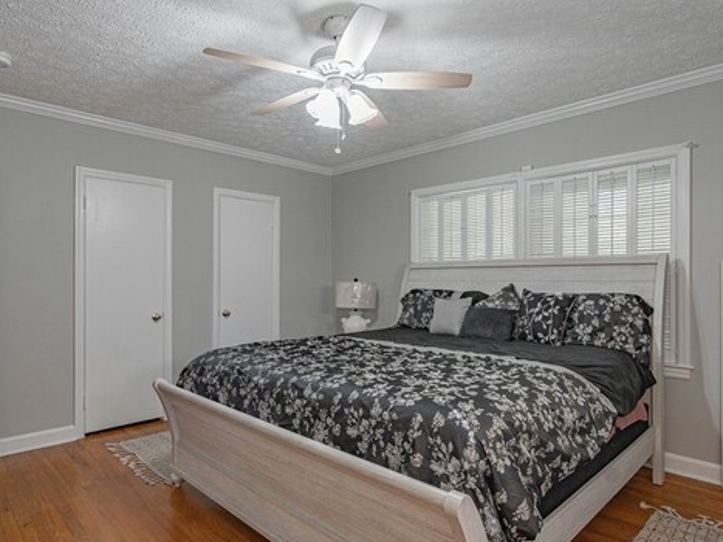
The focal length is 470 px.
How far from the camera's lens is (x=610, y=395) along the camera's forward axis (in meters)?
2.34

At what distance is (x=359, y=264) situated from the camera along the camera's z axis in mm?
5203

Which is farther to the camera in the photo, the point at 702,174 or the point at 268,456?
the point at 702,174

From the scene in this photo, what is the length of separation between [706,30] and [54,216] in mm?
4383

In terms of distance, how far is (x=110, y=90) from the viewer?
10.6 ft

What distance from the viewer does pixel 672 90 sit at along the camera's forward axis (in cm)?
317

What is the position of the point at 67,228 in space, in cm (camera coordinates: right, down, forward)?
(-231, -33, 361)

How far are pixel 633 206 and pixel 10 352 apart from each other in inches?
180

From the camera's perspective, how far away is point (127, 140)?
3961 mm

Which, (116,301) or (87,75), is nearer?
(87,75)

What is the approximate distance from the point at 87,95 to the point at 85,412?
95.8 inches

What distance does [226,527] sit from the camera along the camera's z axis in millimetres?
2340

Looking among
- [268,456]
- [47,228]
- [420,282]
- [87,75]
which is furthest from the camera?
[420,282]

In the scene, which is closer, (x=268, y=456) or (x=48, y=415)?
(x=268, y=456)

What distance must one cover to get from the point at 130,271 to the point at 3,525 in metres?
2.08

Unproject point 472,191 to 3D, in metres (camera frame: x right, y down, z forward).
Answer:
(1.00, -0.71, 4.25)

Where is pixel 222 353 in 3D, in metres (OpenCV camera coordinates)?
(-0.83, 0.49, 2.73)

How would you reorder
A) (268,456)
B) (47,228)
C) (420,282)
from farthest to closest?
(420,282), (47,228), (268,456)

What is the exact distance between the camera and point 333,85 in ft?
7.71

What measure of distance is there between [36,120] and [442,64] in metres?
3.01

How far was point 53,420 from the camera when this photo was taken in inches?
138

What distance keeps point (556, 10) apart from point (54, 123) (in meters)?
3.55

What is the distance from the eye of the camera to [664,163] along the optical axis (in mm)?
3221
